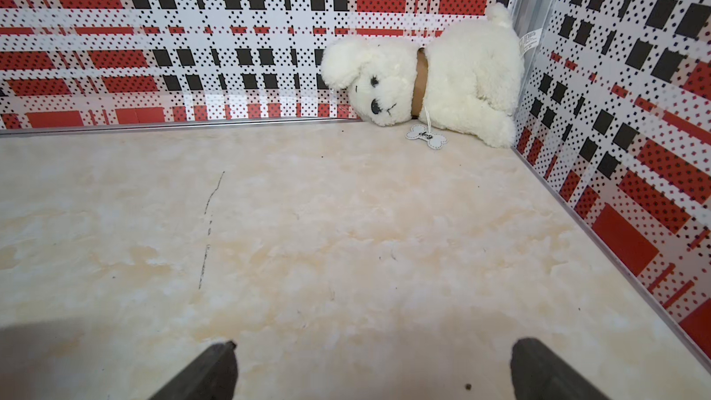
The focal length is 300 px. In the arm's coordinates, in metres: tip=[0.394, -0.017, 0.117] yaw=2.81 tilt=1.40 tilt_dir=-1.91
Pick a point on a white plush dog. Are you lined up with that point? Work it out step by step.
White plush dog: pixel (439, 76)
Going straight down, the gripper lands: below the picture
Gap right in the picture: about 0.089 m
Gap up in the picture: about 0.352 m
Picture right, in the arm's axes = (cos(yaw), sin(yaw)) = (cos(2.81), sin(2.81)) = (-0.946, 0.326)
Picture up, in the arm's axes = (-sin(yaw), cos(yaw)) = (-0.326, -0.946)
Move = gap right * picture right + gap up * picture up = 0.089 * (-0.946, 0.326) + 0.352 * (-0.326, -0.946) = (-0.199, -0.304) m
Target = tip + move = (0.394, -0.017) + (-0.199, -0.304) = (0.195, -0.321) m
Length of the move = sqrt((-0.199)^2 + (-0.304)^2) = 0.363 m
Lined up (within 0.02 m)? 0.363 >= 0.02, so no
